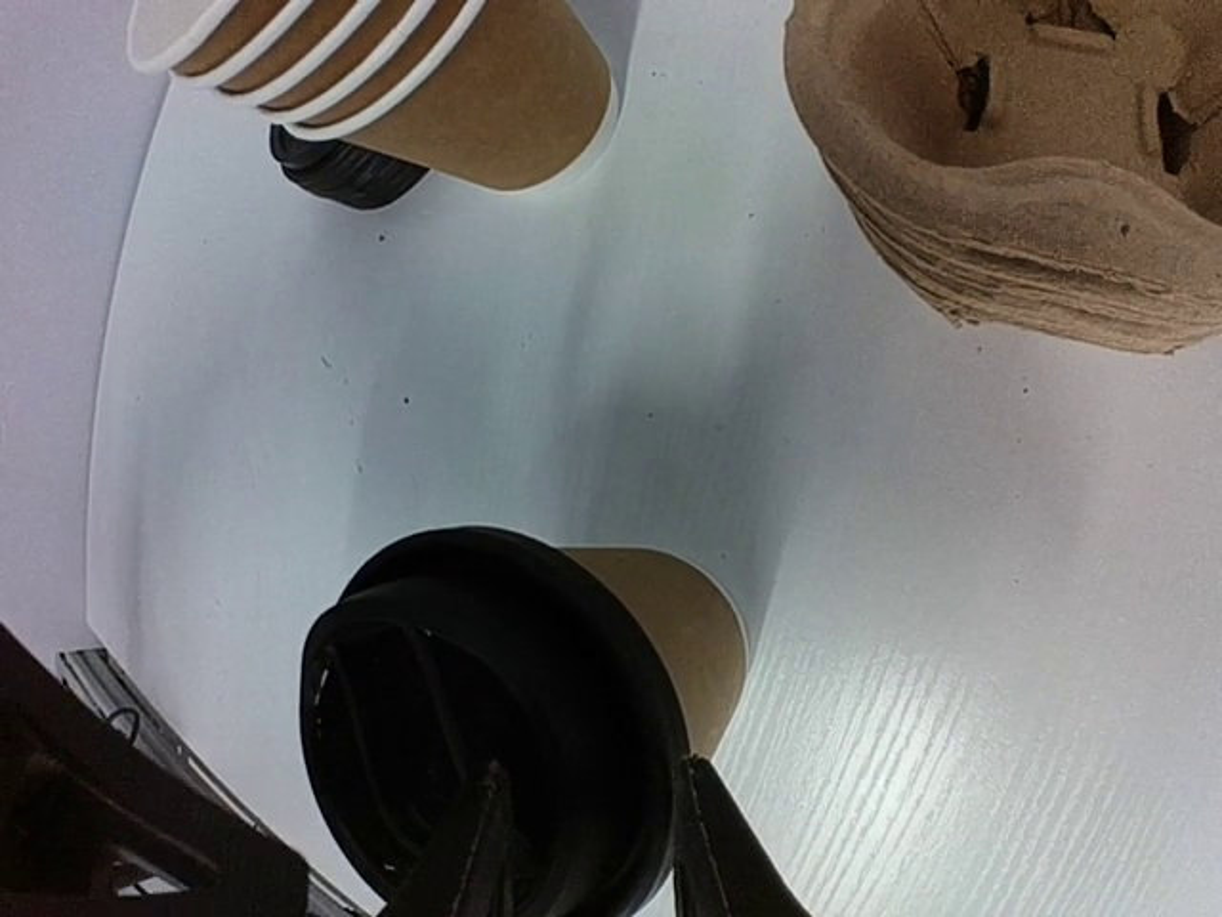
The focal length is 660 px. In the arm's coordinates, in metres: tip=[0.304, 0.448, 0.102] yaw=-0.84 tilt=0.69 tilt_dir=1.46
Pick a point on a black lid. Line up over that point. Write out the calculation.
Black lid: at (472, 648)
Going straight down, the gripper lands at: (595, 792)
Error right in the picture ≈ -0.018 m
Error up in the picture ≈ 0.023 m
Picture right, in the arm's axes = (cos(yaw), sin(yaw)) = (cos(-0.84), sin(-0.84)) = (0.667, -0.745)
Picture up, in the arm's axes = (-sin(yaw), cos(yaw)) = (0.745, 0.667)
Move = error right * picture right + error up * picture up = -0.018 * (0.667, -0.745) + 0.023 * (0.745, 0.667) = (0.005, 0.029) m
New position = tip + move = (0.304, 0.448) + (0.005, 0.029) = (0.309, 0.477) m
Length of the move = sqrt(0.005^2 + 0.029^2) = 0.029 m
Lined up before moving (within 0.02 m)? 0.029 >= 0.02, so no
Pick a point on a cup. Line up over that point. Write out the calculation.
Cup: at (510, 104)
Going straight down, the gripper lands at: (595, 792)
Error right in the picture ≈ -0.049 m
Error up in the picture ≈ 0.153 m
Picture right, in the arm's axes = (cos(yaw), sin(yaw)) = (cos(-0.84), sin(-0.84)) = (0.667, -0.745)
Picture up, in the arm's axes = (-sin(yaw), cos(yaw)) = (0.745, 0.667)
Move = error right * picture right + error up * picture up = -0.049 * (0.667, -0.745) + 0.153 * (0.745, 0.667) = (0.081, 0.139) m
New position = tip + move = (0.304, 0.448) + (0.081, 0.139) = (0.385, 0.587) m
Length of the move = sqrt(0.081^2 + 0.139^2) = 0.161 m
Lined up before moving (within 0.02 m)? 0.161 >= 0.02, so no
